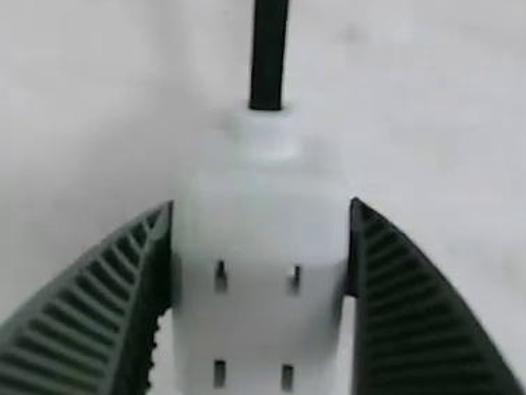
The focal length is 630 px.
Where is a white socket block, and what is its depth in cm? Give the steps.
Pixel: (260, 218)
Edges: (174, 254), (347, 260)
Size in the image = sqrt((347 - 174)**2 + (260 - 254)**2) = 173 px
True size ~ 3.0 cm
Distance from the camera = focal length * true size / size in the image = 630 * 3.0 / 173 = 10.9 cm
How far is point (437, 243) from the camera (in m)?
0.146
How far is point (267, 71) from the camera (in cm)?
10.5
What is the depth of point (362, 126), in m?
0.131
